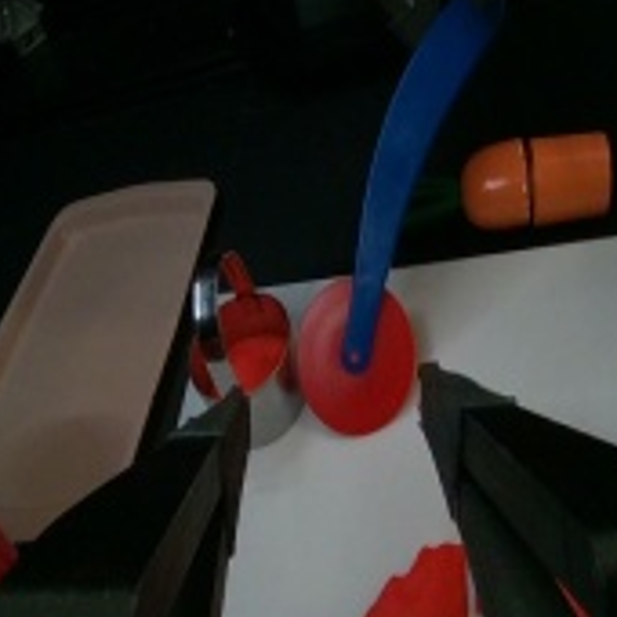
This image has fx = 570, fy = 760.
Question: Does the photo show an orange toy carrot?
Answer: yes

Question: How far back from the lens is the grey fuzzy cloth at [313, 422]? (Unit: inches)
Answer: No grey fuzzy cloth in view, so I can't say.

Question: Where along the depth axis is the pinkish tray at [96, 335], counting from the camera? (Unit: inches)
Answer: 15.2 inches

Question: For this photo, is the point at [48, 168] or the point at [310, 208] closer to the camera?
Answer: the point at [310, 208]

